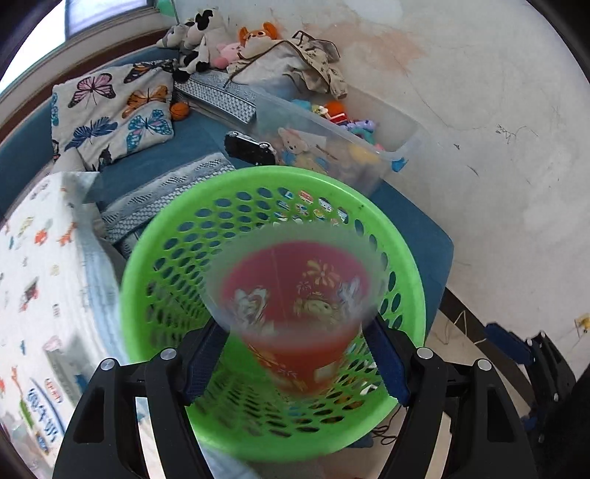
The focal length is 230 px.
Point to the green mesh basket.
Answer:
(368,217)

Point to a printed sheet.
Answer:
(33, 265)

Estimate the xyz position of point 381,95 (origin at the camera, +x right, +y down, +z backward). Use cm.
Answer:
(27.0, -47.9, -54.4)

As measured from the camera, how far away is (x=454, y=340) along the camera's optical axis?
865 millimetres

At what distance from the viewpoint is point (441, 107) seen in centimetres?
44.3

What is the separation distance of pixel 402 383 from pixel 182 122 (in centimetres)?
106.3

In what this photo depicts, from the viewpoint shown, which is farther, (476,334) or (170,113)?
(476,334)

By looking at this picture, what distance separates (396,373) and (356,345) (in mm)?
179

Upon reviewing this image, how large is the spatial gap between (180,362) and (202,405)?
119mm

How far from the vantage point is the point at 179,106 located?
74.9 centimetres

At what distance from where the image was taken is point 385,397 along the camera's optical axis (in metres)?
0.149

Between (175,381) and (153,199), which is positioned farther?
(153,199)

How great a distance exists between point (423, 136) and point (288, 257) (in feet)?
2.194

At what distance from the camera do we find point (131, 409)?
0.053 metres

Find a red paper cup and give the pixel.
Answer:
[295,313]

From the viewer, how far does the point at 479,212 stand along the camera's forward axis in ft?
1.798

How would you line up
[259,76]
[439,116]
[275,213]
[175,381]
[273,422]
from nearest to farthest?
1. [175,381]
2. [273,422]
3. [275,213]
4. [439,116]
5. [259,76]

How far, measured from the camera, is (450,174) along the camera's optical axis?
1.824 feet

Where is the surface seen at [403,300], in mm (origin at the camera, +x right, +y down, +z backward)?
(108, 49, -204)

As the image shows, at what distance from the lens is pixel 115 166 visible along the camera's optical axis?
0.608 m
